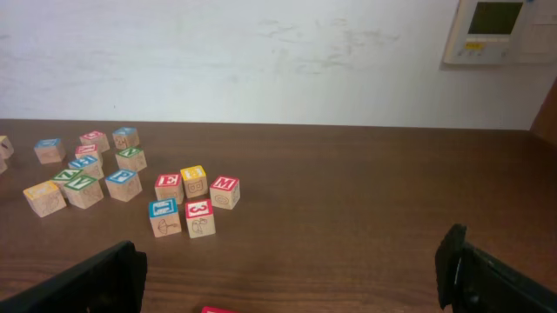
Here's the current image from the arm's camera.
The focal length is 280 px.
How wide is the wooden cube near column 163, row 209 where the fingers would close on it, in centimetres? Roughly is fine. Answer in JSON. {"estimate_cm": 3}
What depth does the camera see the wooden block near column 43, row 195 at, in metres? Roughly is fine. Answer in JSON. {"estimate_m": 0.35}
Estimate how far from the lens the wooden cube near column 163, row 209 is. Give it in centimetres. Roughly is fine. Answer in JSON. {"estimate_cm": 33}
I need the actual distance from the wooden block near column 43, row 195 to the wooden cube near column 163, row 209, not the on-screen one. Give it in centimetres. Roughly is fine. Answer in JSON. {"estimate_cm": 16}
